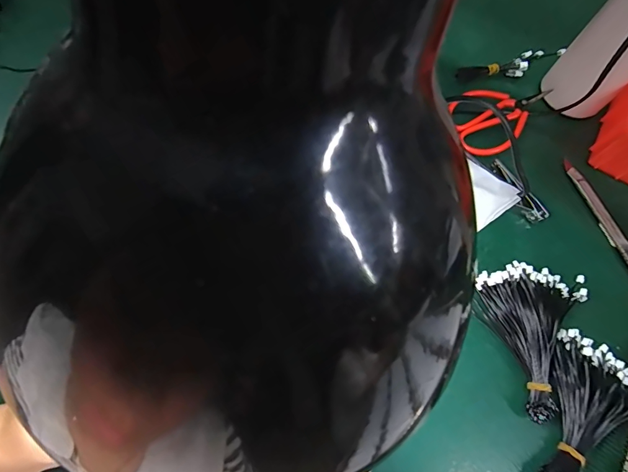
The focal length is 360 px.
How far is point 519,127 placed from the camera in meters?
0.384

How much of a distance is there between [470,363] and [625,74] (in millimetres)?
321

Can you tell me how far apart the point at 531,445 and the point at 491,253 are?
6.21 inches

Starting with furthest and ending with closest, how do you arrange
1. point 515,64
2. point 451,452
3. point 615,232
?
point 515,64, point 615,232, point 451,452

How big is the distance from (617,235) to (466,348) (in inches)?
7.70

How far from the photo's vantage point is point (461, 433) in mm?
282

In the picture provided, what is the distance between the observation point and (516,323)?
0.987 ft

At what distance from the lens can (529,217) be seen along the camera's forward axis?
0.351m

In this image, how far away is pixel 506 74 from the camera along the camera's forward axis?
42.8 centimetres

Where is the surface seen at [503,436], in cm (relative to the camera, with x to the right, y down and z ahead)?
(14.9, 15.7, 28.3)

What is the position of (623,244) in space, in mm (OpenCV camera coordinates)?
(297, 8, 345)

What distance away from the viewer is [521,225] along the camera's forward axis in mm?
359

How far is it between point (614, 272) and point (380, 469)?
0.928 ft

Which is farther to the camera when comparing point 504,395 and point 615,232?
point 615,232

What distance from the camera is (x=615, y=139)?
0.355 metres

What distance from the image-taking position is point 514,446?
28.0 cm

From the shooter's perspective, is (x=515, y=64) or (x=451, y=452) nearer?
(x=451, y=452)

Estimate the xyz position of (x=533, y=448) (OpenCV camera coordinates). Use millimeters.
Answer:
(170, 164, 279)

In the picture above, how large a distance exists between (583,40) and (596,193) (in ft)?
0.511

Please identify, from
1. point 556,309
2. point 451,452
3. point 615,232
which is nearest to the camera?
point 451,452

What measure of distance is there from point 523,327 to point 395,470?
153 mm

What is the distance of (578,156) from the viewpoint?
0.391 meters
